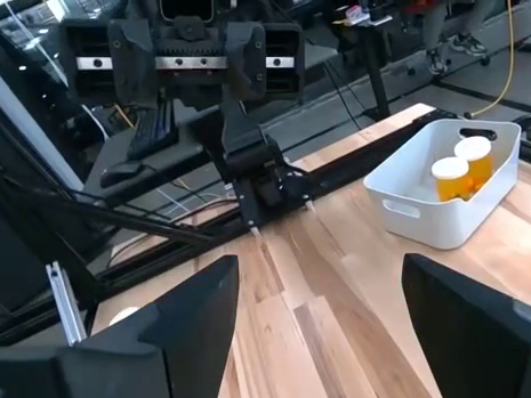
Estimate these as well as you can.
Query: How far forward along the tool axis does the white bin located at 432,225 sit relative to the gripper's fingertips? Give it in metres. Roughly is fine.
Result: Something like 0.32 metres.
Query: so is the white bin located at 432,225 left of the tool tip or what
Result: No.
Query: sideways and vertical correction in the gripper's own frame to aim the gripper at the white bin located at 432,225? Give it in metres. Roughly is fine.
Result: Shift 0.16 metres to the right and 0.12 metres down.
